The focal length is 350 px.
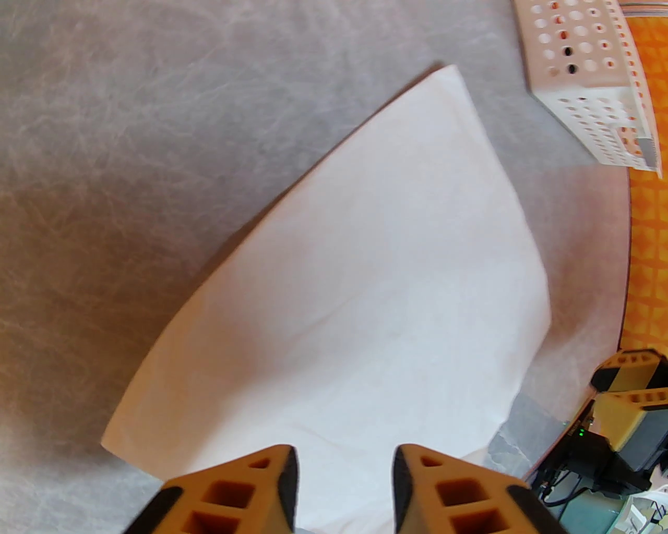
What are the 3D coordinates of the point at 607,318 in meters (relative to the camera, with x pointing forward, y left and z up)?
(0.377, -0.384, -0.056)

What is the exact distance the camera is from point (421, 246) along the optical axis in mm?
141

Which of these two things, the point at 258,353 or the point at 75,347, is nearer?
the point at 75,347

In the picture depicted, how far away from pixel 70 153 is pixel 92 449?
92 mm

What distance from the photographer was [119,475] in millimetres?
86

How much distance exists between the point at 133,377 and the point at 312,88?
4.34 inches

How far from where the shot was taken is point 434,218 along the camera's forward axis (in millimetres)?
143

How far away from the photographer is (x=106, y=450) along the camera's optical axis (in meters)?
0.084

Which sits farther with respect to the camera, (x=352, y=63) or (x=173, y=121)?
(x=352, y=63)

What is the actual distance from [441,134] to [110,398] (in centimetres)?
16.3

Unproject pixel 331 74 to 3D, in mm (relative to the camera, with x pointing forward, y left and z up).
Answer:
(109, 2, 73)

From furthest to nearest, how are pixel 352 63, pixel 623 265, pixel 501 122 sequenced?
pixel 623 265
pixel 501 122
pixel 352 63

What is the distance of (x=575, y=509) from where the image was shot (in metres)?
0.522

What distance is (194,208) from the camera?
0.307 feet

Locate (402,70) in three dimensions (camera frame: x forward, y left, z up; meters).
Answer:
(0.126, -0.027, 0.088)

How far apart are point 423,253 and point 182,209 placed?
95 millimetres

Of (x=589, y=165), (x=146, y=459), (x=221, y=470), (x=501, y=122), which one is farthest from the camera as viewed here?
(x=589, y=165)

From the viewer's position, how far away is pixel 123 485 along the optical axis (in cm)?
8.7

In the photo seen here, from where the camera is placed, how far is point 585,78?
0.485 ft

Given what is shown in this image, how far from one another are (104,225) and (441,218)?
5.06 inches

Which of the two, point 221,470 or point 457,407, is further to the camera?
point 457,407

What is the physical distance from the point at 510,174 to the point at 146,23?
19.2cm

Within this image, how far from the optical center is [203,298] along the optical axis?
9.8 centimetres
